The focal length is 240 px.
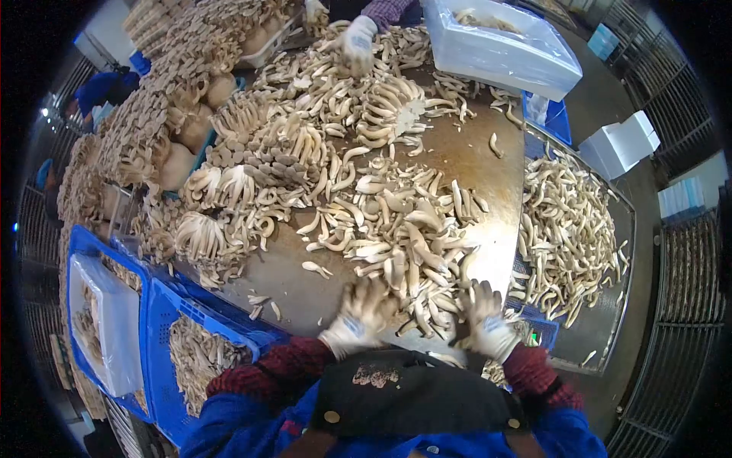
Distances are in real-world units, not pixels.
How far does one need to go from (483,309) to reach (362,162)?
433 mm

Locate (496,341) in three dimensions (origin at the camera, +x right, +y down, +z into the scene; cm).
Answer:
(22.9, 19.2, 37.4)

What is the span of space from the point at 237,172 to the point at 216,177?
0.188 feet

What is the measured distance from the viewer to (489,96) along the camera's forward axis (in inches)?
22.83

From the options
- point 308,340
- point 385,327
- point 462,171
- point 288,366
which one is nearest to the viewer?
point 288,366

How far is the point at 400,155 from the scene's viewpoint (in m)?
0.550

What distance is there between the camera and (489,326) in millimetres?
397

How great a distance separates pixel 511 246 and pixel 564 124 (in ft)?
5.938

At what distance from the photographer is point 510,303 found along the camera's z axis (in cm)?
59.2

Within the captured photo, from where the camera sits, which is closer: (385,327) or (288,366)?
(288,366)

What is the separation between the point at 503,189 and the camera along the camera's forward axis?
52.4cm

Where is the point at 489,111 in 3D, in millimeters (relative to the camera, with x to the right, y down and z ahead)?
(343, -387, 573)

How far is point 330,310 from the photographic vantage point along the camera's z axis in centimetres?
49.6

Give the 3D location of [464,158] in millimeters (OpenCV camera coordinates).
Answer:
(225, -206, 539)

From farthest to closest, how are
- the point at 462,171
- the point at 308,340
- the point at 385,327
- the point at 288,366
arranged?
the point at 462,171 > the point at 385,327 > the point at 308,340 > the point at 288,366

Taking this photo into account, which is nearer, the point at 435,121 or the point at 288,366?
the point at 288,366

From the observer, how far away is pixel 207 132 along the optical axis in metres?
0.500

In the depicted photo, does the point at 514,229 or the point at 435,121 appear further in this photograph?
the point at 435,121

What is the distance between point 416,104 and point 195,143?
617mm

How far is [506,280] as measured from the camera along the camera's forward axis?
1.587ft

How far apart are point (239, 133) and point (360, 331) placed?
52.9 cm

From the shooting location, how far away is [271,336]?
46.1 centimetres

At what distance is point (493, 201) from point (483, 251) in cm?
12.8
